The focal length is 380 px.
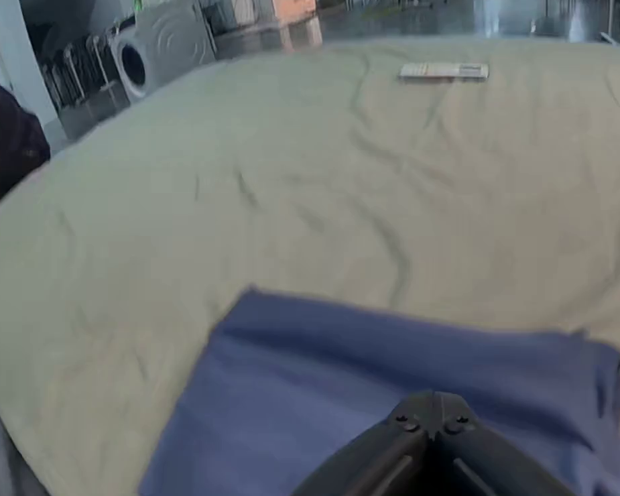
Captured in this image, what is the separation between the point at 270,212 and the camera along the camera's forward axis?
394 millimetres

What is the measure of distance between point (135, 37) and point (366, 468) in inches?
116.63

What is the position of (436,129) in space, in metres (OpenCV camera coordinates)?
(0.152, -0.149, 0.444)

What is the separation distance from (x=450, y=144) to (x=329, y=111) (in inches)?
9.42

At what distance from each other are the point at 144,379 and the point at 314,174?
0.900 ft

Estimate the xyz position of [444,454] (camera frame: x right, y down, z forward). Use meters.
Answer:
(0.026, 0.045, 0.070)

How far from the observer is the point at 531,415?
0.437 ft

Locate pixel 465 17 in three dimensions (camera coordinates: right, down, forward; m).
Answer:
(1.654, -2.742, 3.689)

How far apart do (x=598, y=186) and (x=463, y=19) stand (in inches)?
176.59

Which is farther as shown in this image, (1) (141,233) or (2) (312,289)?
(1) (141,233)

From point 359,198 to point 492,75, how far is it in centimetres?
40.6

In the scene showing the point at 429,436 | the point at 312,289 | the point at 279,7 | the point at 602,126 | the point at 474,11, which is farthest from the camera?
the point at 279,7

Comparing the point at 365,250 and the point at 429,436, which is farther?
the point at 365,250

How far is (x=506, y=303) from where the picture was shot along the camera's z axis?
0.23 m

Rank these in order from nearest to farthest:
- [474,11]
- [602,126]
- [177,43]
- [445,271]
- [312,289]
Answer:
[445,271]
[312,289]
[602,126]
[177,43]
[474,11]

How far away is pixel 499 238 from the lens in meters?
0.27

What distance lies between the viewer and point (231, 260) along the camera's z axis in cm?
35.1

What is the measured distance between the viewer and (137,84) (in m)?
2.65

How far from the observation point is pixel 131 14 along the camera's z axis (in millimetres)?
2270

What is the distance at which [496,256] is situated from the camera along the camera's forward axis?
0.859 feet

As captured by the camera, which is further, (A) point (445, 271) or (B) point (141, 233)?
(B) point (141, 233)

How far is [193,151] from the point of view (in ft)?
1.99

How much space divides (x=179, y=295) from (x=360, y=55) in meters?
0.74
